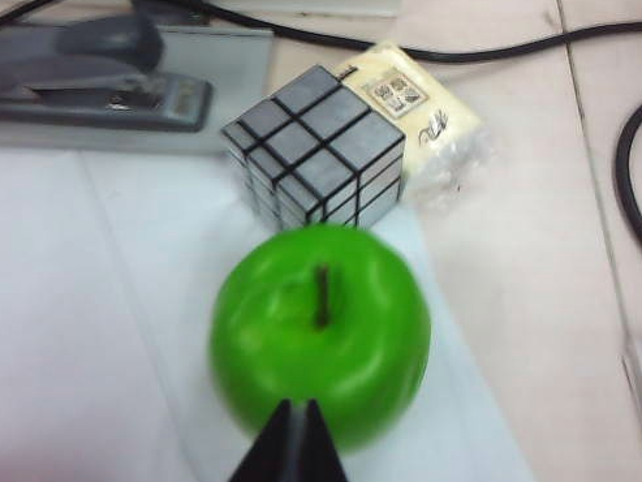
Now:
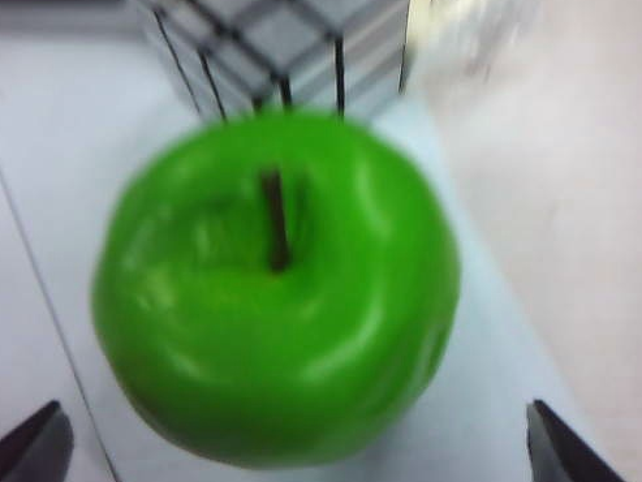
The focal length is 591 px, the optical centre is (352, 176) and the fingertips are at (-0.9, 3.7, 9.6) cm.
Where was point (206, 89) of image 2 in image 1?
[268, 203]
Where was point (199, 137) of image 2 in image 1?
[277, 242]
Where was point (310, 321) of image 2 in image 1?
[340, 357]
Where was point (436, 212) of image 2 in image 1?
[416, 293]
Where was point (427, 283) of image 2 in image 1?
[410, 335]
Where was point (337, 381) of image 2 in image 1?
[355, 393]
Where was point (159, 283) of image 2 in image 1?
[252, 334]
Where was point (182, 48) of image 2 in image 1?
[258, 178]
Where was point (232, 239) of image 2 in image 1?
[294, 307]
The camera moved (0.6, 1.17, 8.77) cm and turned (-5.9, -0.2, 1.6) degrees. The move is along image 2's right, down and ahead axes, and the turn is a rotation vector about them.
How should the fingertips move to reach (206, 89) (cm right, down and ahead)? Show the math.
In image 1: (268, 203)
Lens distortion: small
Corrected for the turn = (268, 203) rotated by (5.9, 0.2, -1.6) degrees = (270, 144)
Parallax in x = 270 - 206 = 64 px
Pixels from centre = 270 - 352 = -82 px
Depth = (focal length × move right - pixels from centre × move ahead) / parallax = (591 × 0.6 - (-82) × 8.77) / 64 = (354.6 - (-719.14)) / 64 = 1073.74 / 64 = 16.8 cm
Right of the camera = (x - centre x) × depth / focal length = (206 - 352) × 16.8 / 591 = -4.2 cm
Down from the camera = (y - centre y) × depth / focal length = (89 - 176) × 16.8 / 591 = -2.5 cm
Offset = (right, down, depth) - fingertips = (-4.2, -2.5, 16.8) - (-0.9, 3.7, 9.6) = (-3.3, -6.2, 7.2) cm
Would the fingertips close on that exact spot? no
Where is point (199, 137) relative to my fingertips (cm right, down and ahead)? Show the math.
In image 1: (277, 242)
Lens distortion: small
Corrected for the turn = (277, 242) rotated by (5.9, 0.2, -1.6) degrees = (281, 183)
Parallax in x = 281 - 199 = 82 px
Pixels from centre = 281 - 352 = -71 px
Depth = (focal length × move right - pixels from centre × move ahead) / parallax = (591 × 0.6 - (-71) × 8.77) / 82 = (354.6 - (-622.67)) / 82 = 977.27 / 82 = 11.9 cm
Right of the camera = (x - centre x) × depth / focal length = (199 - 352) × 11.9 / 591 = -3.1 cm
Down from the camera = (y - centre y) × depth / focal length = (137 - 176) × 11.9 / 591 = -0.8 cm
Offset = (right, down, depth) - fingertips = (-3.1, -0.8, 11.9) - (-0.9, 3.7, 9.6) = (-2.2, -4.5, 2.3) cm
Would the fingertips close on that exact spot? no
